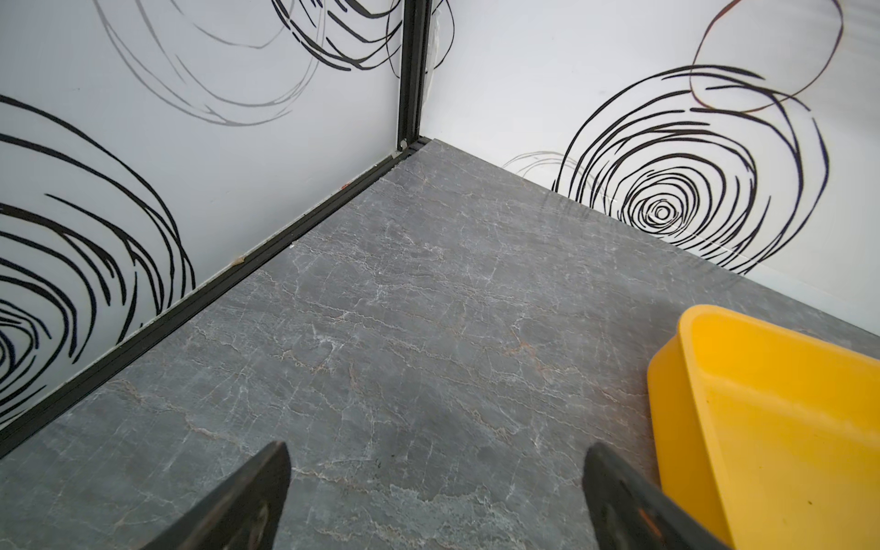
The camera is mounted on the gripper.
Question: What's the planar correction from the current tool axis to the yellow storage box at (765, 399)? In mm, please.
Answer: right: 312 mm; down: 140 mm

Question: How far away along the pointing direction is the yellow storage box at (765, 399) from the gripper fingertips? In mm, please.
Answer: roughly 149 mm

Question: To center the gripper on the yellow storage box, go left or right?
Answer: right

